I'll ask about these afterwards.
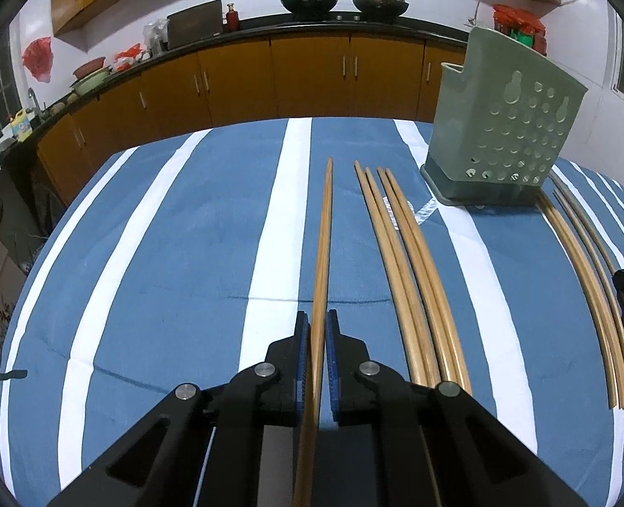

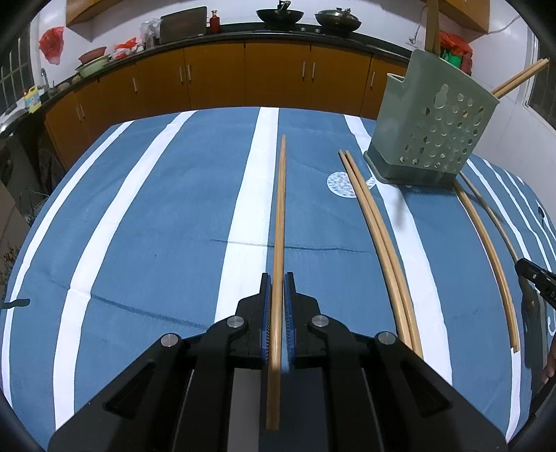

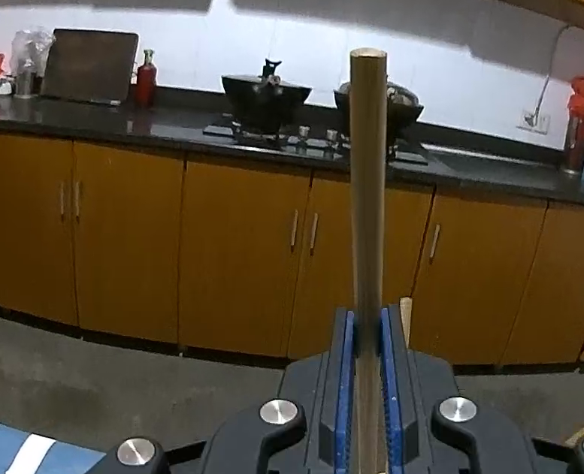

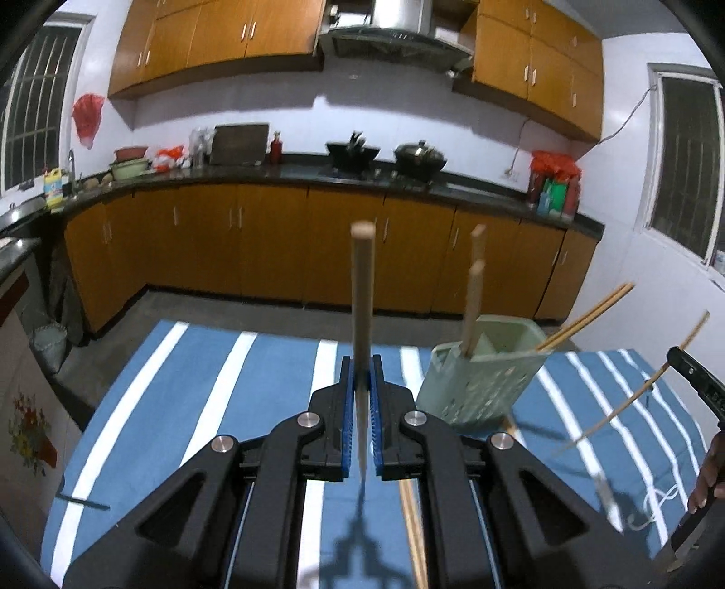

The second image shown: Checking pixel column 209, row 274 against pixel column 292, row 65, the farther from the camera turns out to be pixel column 292, row 65.
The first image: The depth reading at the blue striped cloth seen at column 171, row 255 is 161 mm.
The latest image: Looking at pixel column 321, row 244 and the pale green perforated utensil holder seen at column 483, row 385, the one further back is pixel column 321, row 244.
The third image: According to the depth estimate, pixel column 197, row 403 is 1359 mm from the camera.
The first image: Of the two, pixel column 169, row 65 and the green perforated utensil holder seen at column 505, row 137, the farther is pixel column 169, row 65.
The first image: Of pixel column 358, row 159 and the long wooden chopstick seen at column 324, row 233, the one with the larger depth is pixel column 358, row 159.
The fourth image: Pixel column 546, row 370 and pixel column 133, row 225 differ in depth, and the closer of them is pixel column 546, row 370.
